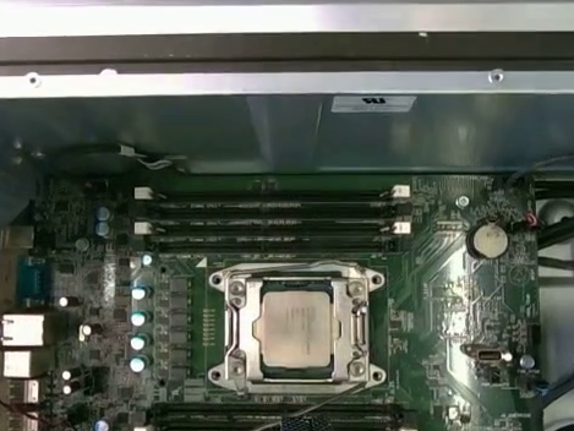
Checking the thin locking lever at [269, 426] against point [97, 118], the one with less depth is point [97, 118].
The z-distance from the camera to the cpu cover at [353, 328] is 27.5cm.
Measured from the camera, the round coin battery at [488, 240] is 28.2cm away.
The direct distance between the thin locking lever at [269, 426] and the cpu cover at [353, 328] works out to 7.4cm.
